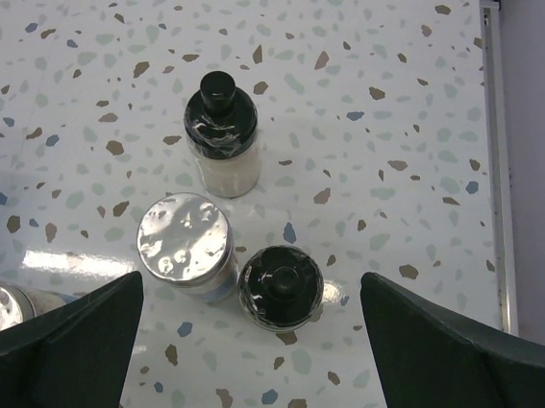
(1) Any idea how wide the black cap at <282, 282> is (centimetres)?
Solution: Around 5.5 centimetres
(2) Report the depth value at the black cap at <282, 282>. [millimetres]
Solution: Around 229 millimetres
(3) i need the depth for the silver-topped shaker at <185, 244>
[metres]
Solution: Around 0.228 metres
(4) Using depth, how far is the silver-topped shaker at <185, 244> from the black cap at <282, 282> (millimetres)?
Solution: Around 62 millimetres
